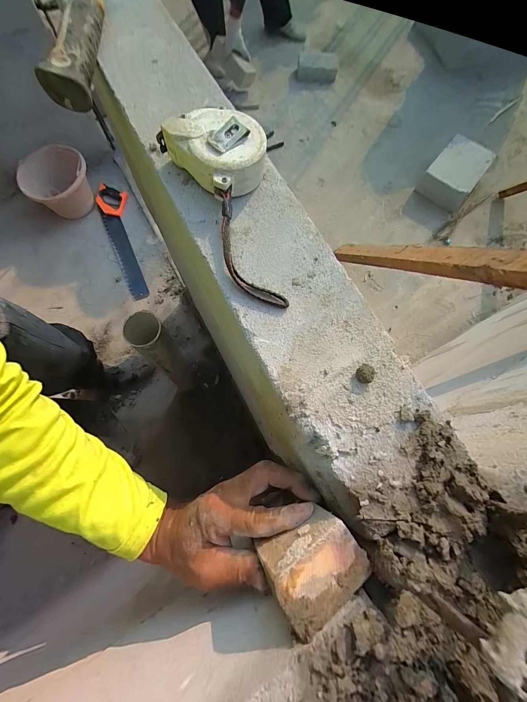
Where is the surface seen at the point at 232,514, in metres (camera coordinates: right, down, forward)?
(-0.025, 0.132, 0.230)

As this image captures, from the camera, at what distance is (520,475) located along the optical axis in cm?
19.5

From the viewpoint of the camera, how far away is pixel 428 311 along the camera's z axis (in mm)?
1158

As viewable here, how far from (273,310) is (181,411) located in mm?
885

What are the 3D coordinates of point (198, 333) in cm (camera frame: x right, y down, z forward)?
(-25.2, -6.9, 111.5)

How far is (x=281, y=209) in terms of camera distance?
0.245 metres

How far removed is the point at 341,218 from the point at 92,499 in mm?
1291

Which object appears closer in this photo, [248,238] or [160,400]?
[248,238]

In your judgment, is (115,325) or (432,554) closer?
(432,554)

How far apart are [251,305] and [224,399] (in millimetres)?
819

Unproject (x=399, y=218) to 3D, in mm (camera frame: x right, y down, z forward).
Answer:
(604, -588, 1268)

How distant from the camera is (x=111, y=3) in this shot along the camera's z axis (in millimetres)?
365

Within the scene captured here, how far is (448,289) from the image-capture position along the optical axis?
118.5 cm

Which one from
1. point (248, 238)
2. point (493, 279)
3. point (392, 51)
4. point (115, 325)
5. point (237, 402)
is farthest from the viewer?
point (392, 51)

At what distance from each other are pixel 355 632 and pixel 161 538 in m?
0.170

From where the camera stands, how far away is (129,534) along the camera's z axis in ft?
0.831

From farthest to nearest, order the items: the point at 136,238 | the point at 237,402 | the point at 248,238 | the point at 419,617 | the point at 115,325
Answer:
the point at 136,238, the point at 115,325, the point at 237,402, the point at 248,238, the point at 419,617

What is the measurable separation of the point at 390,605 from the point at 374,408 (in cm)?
11.4

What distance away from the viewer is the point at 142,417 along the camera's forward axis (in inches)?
39.96

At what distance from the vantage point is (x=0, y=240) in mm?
1283

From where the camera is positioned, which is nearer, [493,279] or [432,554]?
[432,554]

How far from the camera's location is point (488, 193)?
52.51 inches

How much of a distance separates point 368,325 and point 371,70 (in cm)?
189.5
